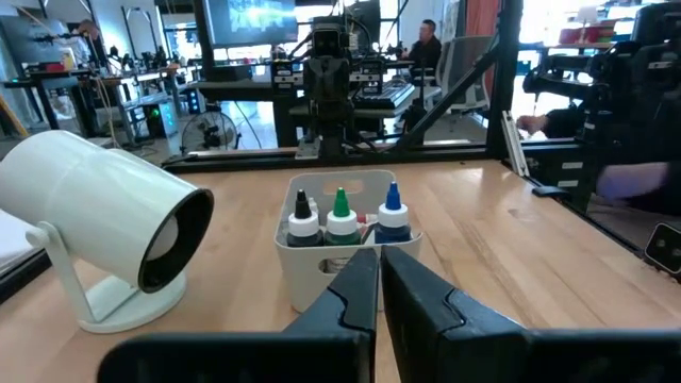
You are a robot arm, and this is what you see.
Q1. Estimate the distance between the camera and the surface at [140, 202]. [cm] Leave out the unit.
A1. 28.3

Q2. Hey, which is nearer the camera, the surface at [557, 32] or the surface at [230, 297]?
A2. surface at [230, 297]

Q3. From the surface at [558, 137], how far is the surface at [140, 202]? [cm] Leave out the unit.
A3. 83.4

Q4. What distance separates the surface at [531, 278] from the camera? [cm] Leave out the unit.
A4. 36.1

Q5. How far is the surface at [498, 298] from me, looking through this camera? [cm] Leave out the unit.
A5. 33.7

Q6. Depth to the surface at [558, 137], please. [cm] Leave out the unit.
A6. 77.8

